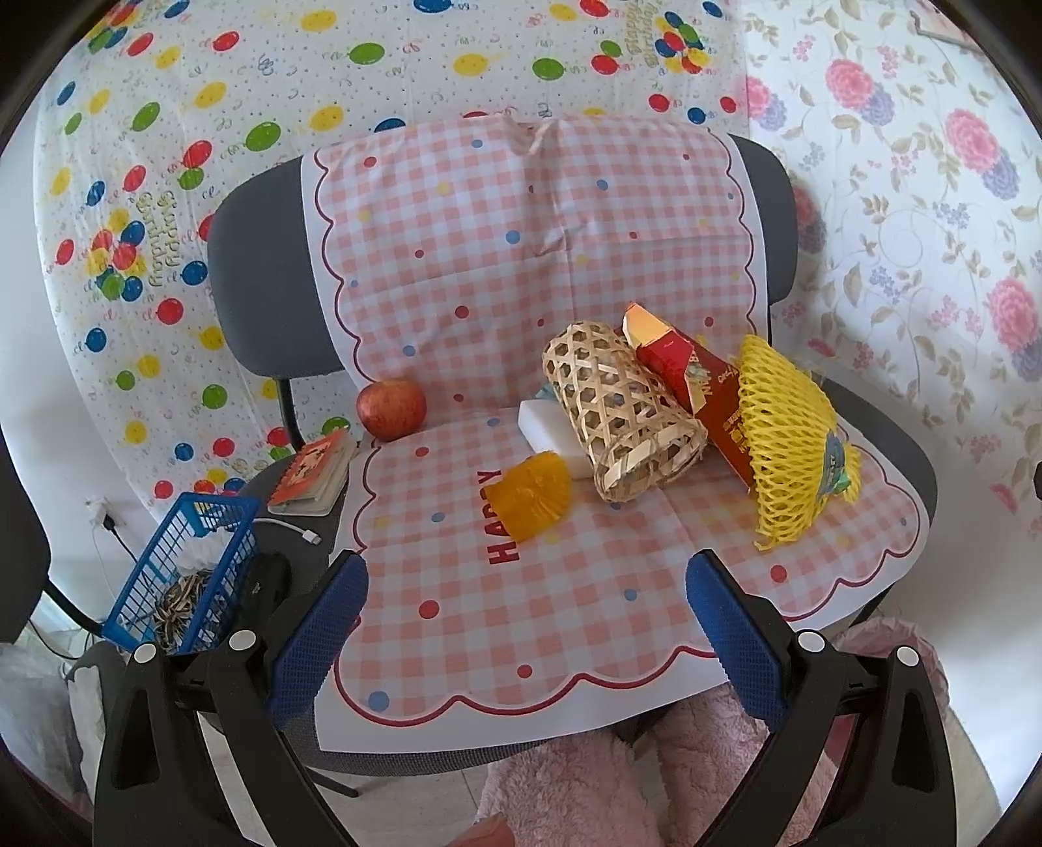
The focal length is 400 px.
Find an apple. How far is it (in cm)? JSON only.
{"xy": [391, 409], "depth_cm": 42.6}
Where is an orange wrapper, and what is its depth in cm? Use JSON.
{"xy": [531, 487], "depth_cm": 31.6}
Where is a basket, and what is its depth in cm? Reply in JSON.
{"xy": [622, 421], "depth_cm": 27.4}
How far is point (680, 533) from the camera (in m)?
0.286
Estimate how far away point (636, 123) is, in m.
0.379
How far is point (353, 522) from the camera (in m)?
0.342
